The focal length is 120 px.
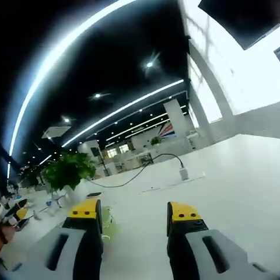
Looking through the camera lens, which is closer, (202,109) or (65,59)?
(65,59)

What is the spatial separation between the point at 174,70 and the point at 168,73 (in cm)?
21.9

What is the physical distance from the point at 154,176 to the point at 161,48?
282.5 centimetres

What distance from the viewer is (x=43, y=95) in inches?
85.82

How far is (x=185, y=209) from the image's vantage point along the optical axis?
3.32 inches

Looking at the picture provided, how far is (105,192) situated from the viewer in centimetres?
71.2

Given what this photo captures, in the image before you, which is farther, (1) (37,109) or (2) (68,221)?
(1) (37,109)

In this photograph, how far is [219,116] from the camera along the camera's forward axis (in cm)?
241.9

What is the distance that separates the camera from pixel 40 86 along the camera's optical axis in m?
1.883

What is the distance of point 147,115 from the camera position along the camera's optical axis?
5.588 m

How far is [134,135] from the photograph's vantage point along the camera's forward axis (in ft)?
18.361

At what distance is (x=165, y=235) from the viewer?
0.195 metres

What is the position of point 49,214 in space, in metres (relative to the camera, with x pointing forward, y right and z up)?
(0.484, -0.541, -0.435)

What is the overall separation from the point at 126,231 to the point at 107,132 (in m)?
5.882

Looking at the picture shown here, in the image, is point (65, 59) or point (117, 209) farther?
point (65, 59)

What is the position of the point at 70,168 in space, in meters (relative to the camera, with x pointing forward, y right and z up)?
(0.610, -0.393, -0.161)

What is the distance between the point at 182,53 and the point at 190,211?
3501 millimetres
